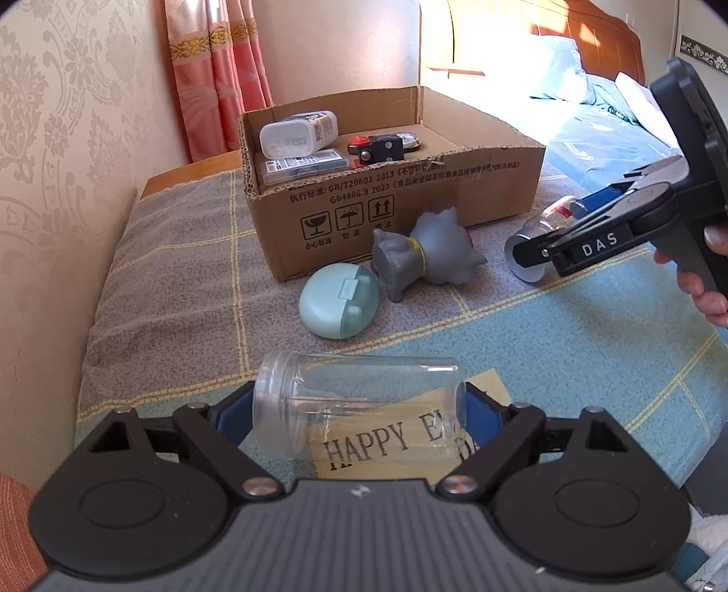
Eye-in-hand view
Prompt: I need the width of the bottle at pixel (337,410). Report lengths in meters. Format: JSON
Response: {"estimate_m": 0.042}

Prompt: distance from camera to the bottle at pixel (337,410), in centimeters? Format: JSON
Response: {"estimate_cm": 12.2}

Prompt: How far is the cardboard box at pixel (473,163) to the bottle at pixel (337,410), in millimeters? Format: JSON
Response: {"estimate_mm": 206}

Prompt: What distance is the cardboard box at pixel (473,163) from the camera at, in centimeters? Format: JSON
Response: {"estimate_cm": 23.2}

